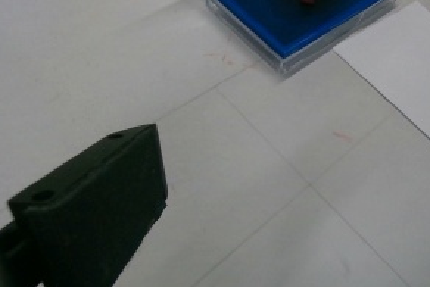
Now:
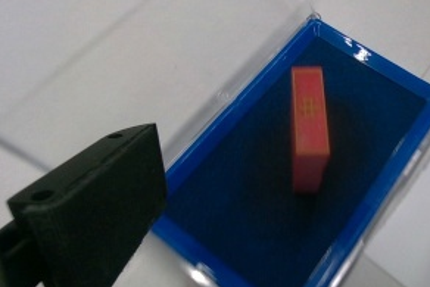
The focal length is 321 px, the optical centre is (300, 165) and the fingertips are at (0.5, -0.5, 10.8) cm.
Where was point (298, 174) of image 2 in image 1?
out of view
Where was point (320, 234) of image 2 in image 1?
[311, 21]
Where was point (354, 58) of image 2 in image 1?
out of view
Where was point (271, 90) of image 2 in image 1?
out of view
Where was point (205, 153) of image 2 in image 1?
out of view
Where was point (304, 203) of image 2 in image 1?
[304, 8]
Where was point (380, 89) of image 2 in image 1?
out of view
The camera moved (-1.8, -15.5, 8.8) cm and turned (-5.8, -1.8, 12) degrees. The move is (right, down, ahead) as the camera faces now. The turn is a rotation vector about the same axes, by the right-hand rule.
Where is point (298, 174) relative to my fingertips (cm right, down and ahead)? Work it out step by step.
Match in image 1: out of view, so can't triangulate
Estimated depth ≈ 12.3 cm
Right of the camera = (x - centre x) × depth / focal length = (298 - 300) × 12.3 / 321 = -0.1 cm
Down from the camera = (y - centre y) × depth / focal length = (174 - 165) × 12.3 / 321 = 0.3 cm
Offset = (right, down, depth) - fingertips = (-0.1, 0.3, 12.3) - (0.5, -0.5, 10.8) = (-0.6, 0.8, 1.5) cm
If I closed now, would that point be between the fingertips? maybe
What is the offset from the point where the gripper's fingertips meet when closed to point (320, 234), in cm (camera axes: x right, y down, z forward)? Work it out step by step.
Match in image 1: (311, 21)
Lens distortion: small
Corrected for the turn = (311, 21) rotated by (5.8, 1.8, -12) degrees = (287, -20)
Parallax in y = -20 - 234 = -254 px
Pixels from centre = -20 - 165 = -185 px
Depth = (focal length × move down - pixels from centre × move ahead) / parallax = (321 × (-15.5) - (-185) × 8.8) / (-254) = (-4975.5 - (-1628)) / (-254) = -3347.5 / (-254) = 13.2 cm
Right of the camera = (x - centre x) × depth / focal length = (320 - 300) × 13.2 / 321 = 0.8 cm
Down from the camera = (y - centre y) × depth / focal length = (234 - 165) × 13.2 / 321 = 2.8 cm
Offset = (right, down, depth) - fingertips = (0.8, 2.8, 13.2) - (0.5, -0.5, 10.8) = (0.3, 3.3, 2.4) cm
If I closed now, would that point be between the fingertips? no
